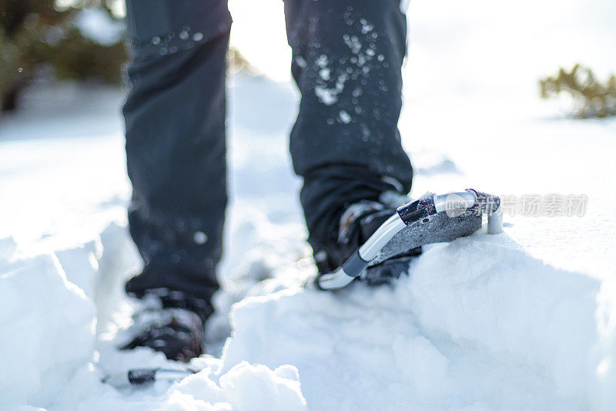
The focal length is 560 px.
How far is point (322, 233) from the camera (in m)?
1.023
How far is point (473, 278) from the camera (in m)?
0.752
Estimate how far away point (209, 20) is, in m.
1.038
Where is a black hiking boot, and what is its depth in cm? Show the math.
Position in the image: (359, 235)
Edge pixels: (319, 273), (408, 200)
Apparent span = √((408 - 319)² + (273 - 200)²) = 115 px
Real span ≈ 19.0 cm
Distance = focal length · real span / apparent span = 560 · 19.0 / 115 = 92.5 cm
